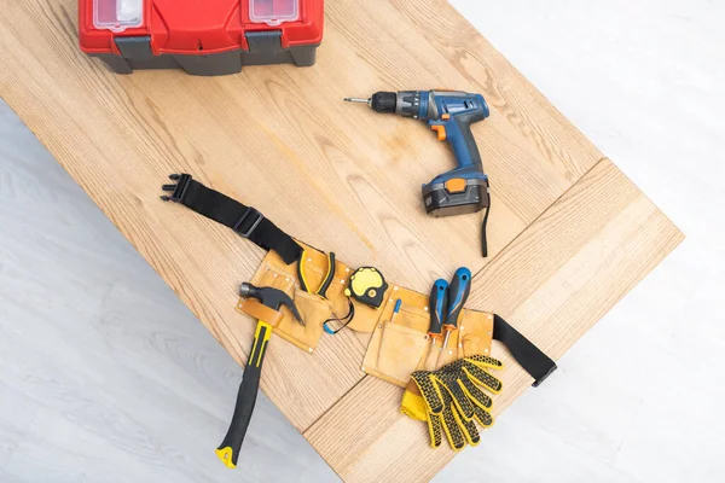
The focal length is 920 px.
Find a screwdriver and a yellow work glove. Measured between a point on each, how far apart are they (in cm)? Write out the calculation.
Screwdriver: pixel (457, 300), depth ≈ 164.8 cm
Yellow work glove: pixel (453, 400), depth ≈ 162.0 cm
Difference in the image plane ≈ 17.4 cm
Depth difference = 164.8 - 162.0 = 2.8 cm
Distance = √(difference in the image plane² + depth difference²) = √(17.4² + 2.8²) = 17.6 cm
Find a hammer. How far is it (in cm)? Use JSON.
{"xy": [253, 370], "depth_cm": 163.5}
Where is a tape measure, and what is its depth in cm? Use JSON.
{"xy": [363, 294], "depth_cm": 163.3}
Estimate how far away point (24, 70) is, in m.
1.724
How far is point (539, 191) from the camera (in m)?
1.718
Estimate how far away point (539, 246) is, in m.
1.697
